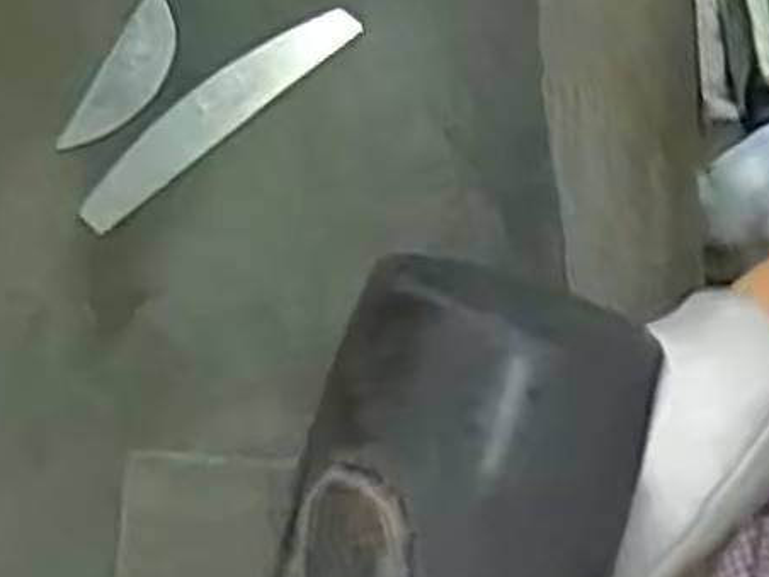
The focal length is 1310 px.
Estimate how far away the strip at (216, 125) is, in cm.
59.3
